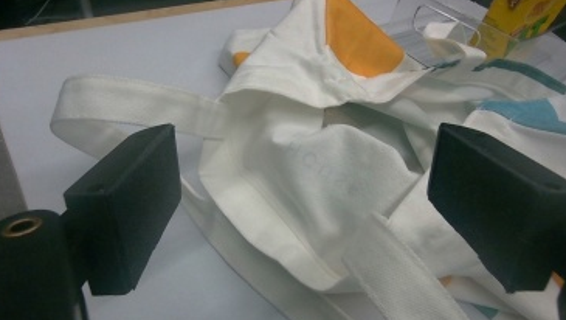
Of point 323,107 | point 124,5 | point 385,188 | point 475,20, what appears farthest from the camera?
point 124,5

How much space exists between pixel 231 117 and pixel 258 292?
11.5cm

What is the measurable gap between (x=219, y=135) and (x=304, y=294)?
11.3 centimetres

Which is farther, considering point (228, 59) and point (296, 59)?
point (228, 59)

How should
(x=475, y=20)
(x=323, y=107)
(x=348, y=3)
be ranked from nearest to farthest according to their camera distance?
1. (x=323, y=107)
2. (x=348, y=3)
3. (x=475, y=20)

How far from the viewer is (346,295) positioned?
0.205m

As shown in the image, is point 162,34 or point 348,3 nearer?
point 348,3

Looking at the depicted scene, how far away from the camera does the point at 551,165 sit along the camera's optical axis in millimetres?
189

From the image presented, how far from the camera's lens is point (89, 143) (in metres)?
0.199

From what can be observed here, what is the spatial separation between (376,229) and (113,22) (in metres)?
0.435

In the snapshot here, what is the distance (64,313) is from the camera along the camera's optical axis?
4.9 cm

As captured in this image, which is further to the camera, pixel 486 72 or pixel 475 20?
pixel 475 20

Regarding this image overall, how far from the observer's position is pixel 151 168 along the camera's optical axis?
8.4 centimetres

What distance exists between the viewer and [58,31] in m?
0.393

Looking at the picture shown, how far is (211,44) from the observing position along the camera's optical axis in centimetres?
39.6

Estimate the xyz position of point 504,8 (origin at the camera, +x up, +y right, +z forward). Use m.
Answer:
(0.167, 0.245, 0.366)

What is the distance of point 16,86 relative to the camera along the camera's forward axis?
0.965ft

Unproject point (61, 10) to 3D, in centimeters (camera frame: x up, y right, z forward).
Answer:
(75.5, -111.9, 167.4)

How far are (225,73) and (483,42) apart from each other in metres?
0.284

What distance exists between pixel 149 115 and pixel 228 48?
0.189m

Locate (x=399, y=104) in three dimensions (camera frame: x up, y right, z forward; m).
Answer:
(0.049, 0.103, 0.297)

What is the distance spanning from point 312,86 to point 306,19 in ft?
0.241

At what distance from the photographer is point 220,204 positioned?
20.9 cm
